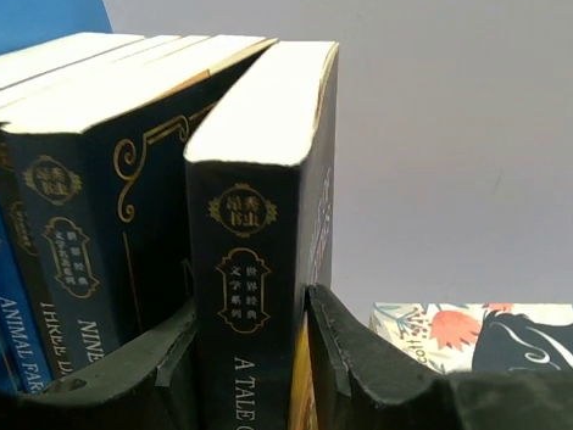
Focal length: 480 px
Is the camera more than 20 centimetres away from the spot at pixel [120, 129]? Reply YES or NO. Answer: NO
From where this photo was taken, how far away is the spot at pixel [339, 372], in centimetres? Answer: roughly 8.3 centimetres
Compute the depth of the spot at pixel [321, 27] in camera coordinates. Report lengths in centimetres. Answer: roughly 43.5 centimetres
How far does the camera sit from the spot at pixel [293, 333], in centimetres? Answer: roughly 9.1 centimetres
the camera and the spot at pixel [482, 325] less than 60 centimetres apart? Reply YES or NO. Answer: YES
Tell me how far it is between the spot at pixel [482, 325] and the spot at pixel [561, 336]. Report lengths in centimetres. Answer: roughly 3.9 centimetres
